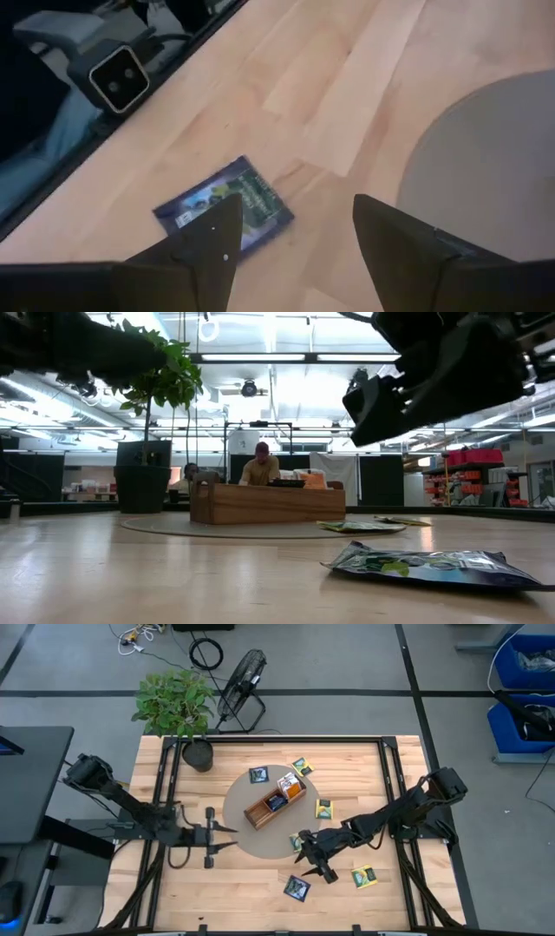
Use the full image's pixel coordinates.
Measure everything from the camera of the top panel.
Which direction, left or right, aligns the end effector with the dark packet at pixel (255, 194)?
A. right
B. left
B
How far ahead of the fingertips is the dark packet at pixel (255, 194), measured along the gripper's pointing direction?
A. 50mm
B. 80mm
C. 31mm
B
